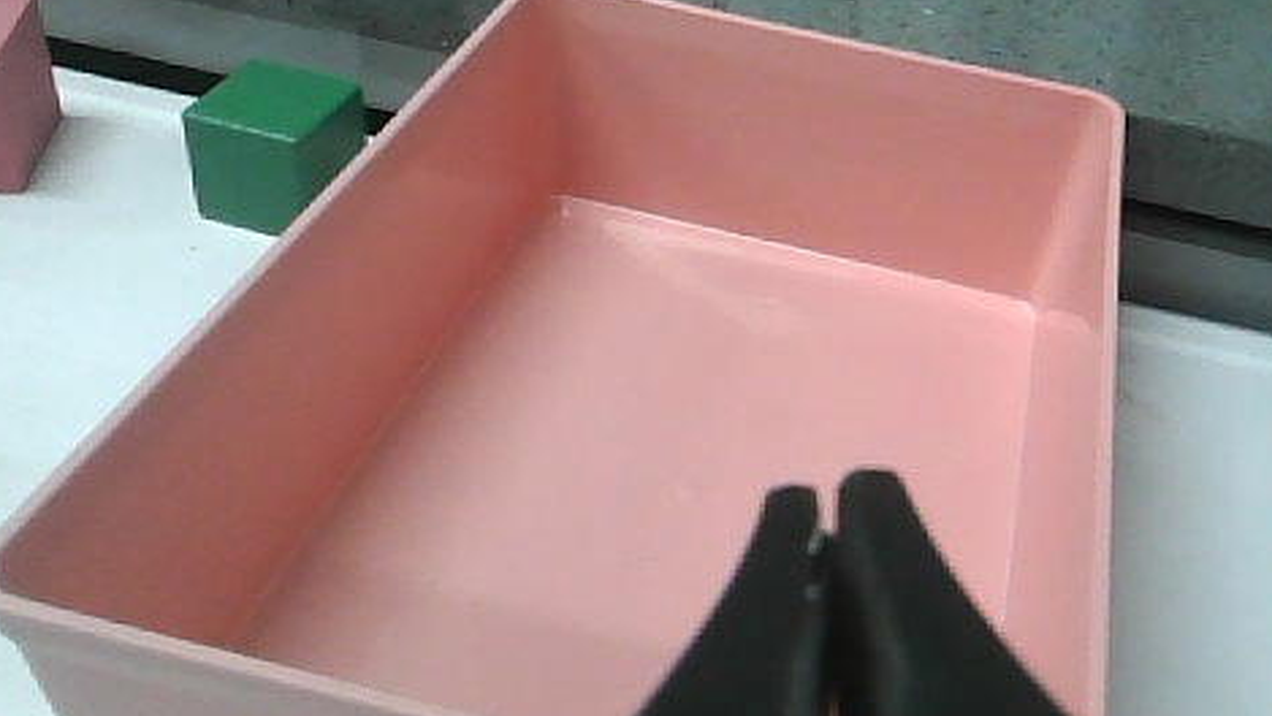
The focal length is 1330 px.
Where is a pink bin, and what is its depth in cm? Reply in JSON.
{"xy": [665, 261], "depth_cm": 55.4}
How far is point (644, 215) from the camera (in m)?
0.575
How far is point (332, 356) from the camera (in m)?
0.411
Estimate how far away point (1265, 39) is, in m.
0.598
